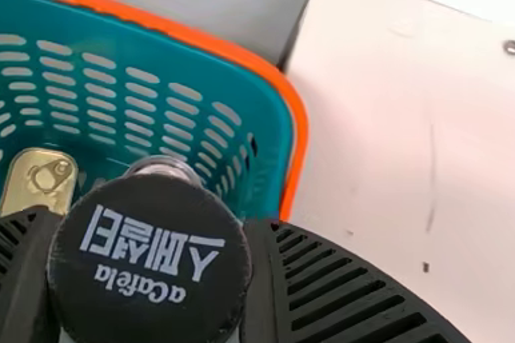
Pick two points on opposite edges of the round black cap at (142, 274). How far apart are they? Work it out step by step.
Physical span ≈ 3.9 cm
Endpoints: (51, 250), (241, 301)
Span in pixels = √((241 − 51)² + (301 − 250)²) = 197 px
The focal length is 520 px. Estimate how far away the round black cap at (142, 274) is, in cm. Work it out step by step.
Distance = focal length × physical span / span in pixels = 520 × 3.9 / 197 = 10.3 cm
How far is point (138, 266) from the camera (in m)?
0.101
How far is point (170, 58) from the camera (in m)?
0.356
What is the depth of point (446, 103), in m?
0.397
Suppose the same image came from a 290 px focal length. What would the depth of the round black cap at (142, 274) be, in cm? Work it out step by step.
Distance = focal length × physical span / span in pixels = 290 × 3.9 / 197 = 5.7 cm
